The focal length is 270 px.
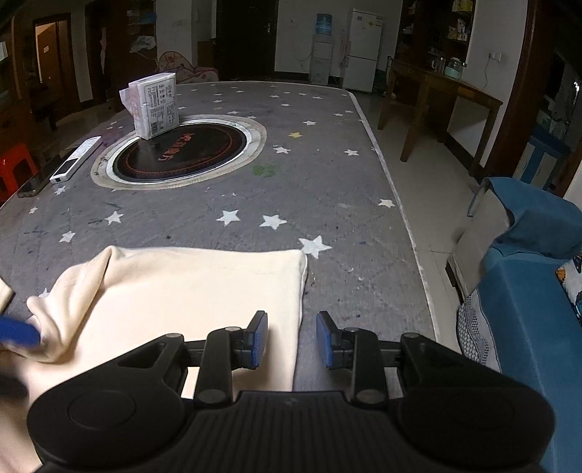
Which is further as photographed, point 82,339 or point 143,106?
point 143,106

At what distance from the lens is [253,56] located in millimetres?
3624

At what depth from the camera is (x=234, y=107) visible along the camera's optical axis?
57.0cm

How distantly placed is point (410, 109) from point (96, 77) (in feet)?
15.70

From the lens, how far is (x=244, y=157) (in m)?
0.38

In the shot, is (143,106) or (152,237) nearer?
(152,237)

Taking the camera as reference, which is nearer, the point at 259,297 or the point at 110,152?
the point at 259,297

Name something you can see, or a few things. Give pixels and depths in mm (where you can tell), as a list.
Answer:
- grey star-print table cover (291,189): 323 mm
- phone (31,187)
- round inset plate (182,152): 396 mm

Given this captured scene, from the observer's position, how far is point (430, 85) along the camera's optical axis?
1474 millimetres

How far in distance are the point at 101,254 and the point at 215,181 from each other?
0.17 metres

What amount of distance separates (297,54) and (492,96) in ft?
10.96

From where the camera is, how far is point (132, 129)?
1.578ft

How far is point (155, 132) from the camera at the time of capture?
444 mm

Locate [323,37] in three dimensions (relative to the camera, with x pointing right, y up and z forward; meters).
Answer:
(0.517, 3.419, 3.279)

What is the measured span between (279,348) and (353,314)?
68mm

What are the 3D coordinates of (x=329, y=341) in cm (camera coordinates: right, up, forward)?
(1.5, -3.4, 10.1)

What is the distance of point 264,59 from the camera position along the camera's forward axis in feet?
12.03

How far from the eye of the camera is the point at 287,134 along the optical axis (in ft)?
1.48
